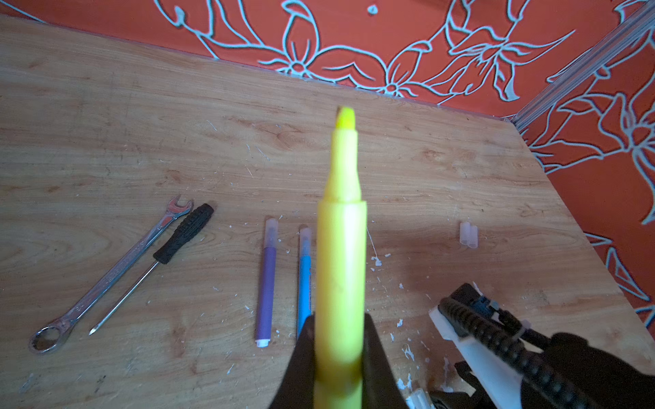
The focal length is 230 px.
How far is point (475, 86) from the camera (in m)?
0.60
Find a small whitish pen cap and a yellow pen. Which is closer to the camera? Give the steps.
Small whitish pen cap: pixel (271, 223), depth ≈ 30.3 cm
Yellow pen: pixel (342, 208), depth ≈ 6.4 cm
Depths: 6.4 < 30.3
Closer: yellow pen
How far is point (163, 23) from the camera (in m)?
0.40
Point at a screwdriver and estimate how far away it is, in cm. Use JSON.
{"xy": [192, 225], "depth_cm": 26.5}
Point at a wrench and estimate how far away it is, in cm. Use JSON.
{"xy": [60, 333], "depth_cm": 20.1}
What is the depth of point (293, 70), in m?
0.50
